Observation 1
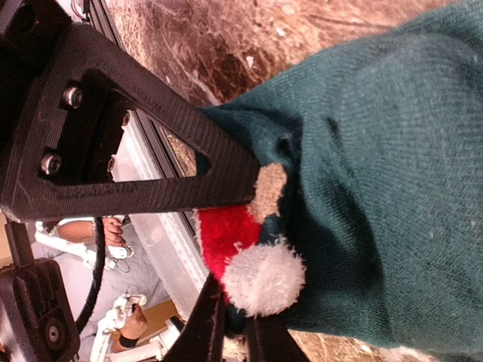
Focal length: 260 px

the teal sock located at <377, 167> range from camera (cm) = 4.6
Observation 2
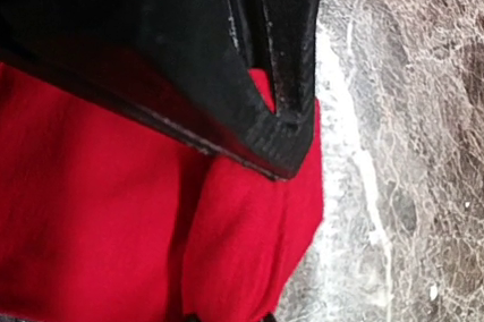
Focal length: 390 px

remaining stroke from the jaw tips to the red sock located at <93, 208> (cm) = 2.3
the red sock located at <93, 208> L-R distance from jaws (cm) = left: 3.7
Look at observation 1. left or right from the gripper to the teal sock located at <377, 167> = right
